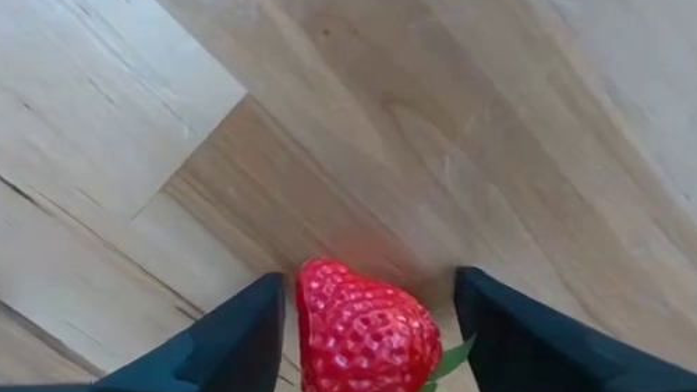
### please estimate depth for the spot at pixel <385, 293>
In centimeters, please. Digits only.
9.6

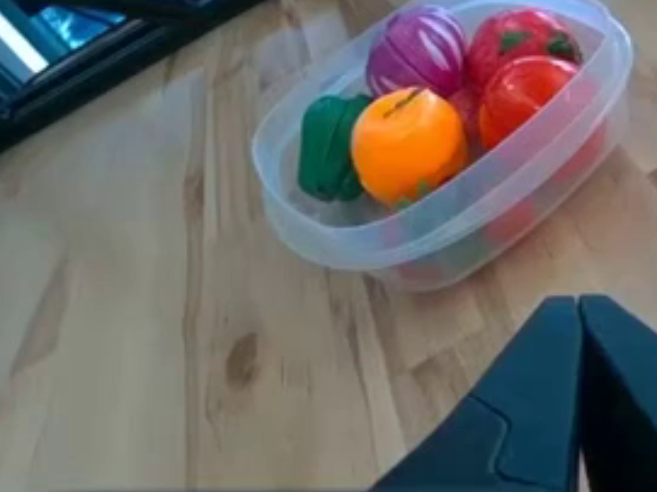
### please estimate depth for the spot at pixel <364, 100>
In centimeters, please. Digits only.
38.7

